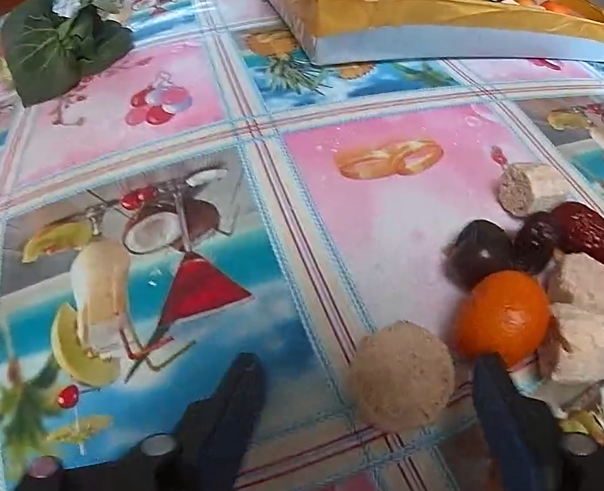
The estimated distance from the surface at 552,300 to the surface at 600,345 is 3.2 cm.
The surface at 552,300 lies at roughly 13.2 cm from the camera.
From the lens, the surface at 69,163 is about 19.5 cm away.
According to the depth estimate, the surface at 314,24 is 22.0 cm from the camera.
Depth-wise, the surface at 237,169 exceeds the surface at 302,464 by 7.5 cm.
